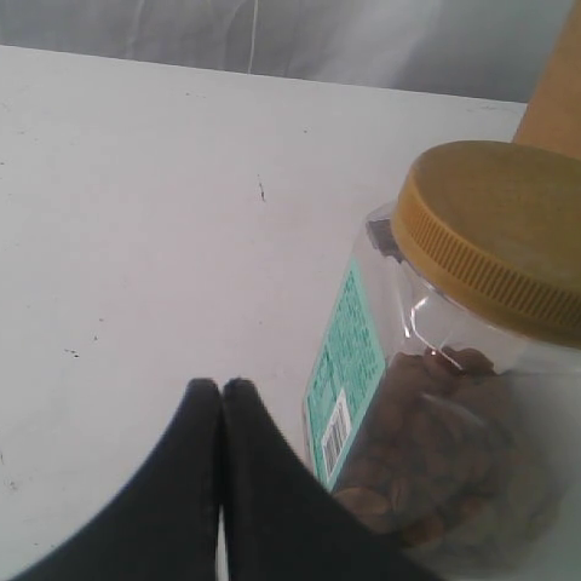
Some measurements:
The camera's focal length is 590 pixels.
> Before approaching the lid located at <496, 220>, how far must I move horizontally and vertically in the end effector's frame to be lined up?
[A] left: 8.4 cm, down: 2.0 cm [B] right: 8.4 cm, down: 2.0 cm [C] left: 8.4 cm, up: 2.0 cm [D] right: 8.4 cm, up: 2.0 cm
D
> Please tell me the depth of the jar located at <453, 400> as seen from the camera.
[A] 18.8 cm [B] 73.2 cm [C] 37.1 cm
A
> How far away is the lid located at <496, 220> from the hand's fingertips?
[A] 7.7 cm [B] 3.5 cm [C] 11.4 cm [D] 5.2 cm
C
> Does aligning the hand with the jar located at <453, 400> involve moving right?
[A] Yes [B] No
A
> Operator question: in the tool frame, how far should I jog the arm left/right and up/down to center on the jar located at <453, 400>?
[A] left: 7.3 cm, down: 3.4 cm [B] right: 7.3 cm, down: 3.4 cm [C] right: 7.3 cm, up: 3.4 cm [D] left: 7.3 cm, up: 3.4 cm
B
